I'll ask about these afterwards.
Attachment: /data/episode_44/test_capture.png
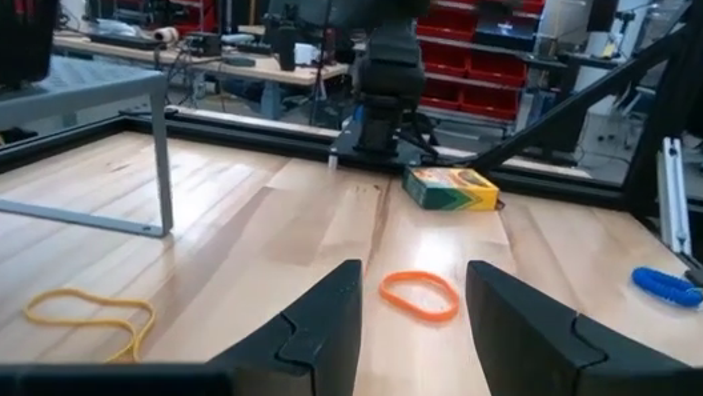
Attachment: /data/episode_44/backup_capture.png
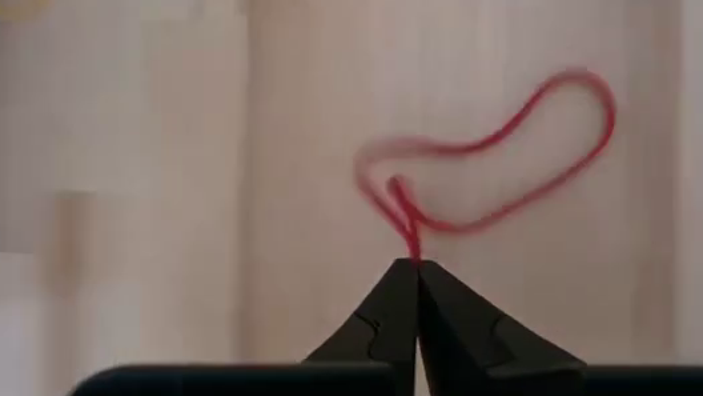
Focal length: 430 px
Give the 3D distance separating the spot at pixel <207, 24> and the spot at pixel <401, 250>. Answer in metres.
About 0.11 metres.

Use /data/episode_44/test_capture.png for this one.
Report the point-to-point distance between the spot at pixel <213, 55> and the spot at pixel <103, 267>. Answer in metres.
About 1.83 metres.

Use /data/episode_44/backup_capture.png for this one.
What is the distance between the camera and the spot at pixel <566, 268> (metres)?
About 0.12 metres.

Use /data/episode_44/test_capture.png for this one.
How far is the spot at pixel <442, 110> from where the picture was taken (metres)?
About 4.11 metres.

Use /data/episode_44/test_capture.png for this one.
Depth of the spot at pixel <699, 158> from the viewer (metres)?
About 3.40 metres.

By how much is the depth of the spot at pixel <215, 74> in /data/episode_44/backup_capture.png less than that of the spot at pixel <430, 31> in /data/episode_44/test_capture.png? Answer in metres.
3.67 metres.

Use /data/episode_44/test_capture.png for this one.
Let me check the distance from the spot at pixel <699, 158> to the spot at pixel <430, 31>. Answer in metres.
About 2.51 metres.

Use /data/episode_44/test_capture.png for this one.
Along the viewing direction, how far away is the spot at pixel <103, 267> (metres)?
About 0.33 metres.

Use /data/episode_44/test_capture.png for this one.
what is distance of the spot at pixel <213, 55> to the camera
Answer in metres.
About 1.97 metres.

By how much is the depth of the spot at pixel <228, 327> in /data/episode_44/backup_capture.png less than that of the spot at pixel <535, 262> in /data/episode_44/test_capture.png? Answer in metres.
0.25 metres.

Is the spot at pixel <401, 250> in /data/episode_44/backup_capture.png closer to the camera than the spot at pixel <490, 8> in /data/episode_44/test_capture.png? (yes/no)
Yes.

